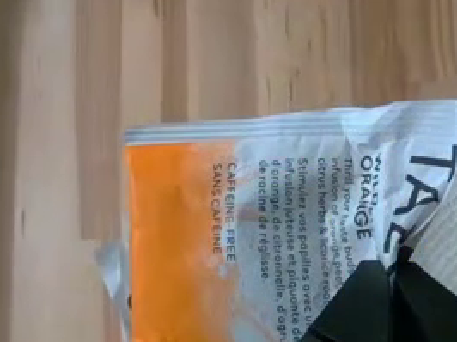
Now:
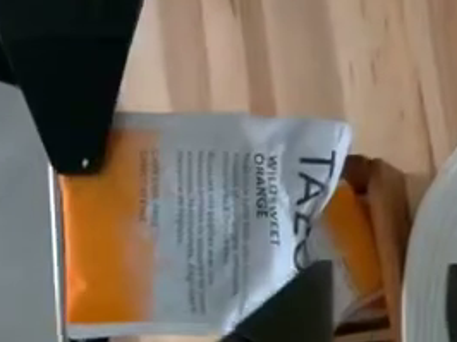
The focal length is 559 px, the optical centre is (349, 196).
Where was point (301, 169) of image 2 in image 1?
moved
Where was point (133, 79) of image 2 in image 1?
[36, 64]
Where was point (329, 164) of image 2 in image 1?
moved
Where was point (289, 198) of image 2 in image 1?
moved
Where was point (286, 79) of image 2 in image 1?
[202, 86]
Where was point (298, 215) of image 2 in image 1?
moved
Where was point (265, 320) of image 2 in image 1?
on the gripper
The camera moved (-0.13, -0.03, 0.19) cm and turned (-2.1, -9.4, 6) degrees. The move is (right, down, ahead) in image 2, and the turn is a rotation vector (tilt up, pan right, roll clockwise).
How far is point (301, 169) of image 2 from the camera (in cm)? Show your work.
Same point in image 1: it moved, so can't triangulate
Estimated depth ≈ 15.5 cm
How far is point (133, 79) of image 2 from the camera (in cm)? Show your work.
Same point in image 1: (36, 64)
Lens distortion: small
Without the rotation = (36, 64) rotated by (2.1, 9.4, -6) degrees = (133, 80)
Shift in y = 80 - 79 = 1 px, too small to triangulate
Estimated depth ≈ 38.5 cm
